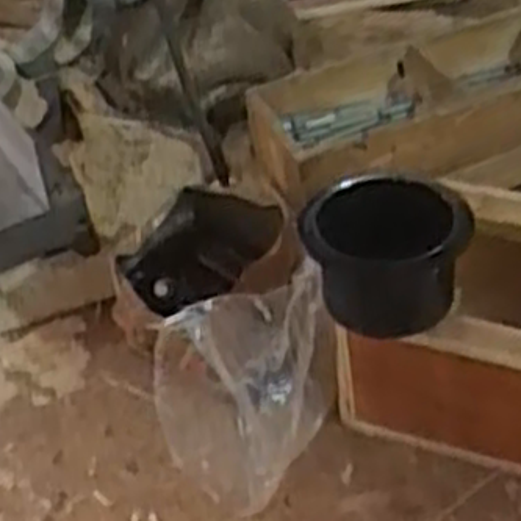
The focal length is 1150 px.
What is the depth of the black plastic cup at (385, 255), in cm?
71.0
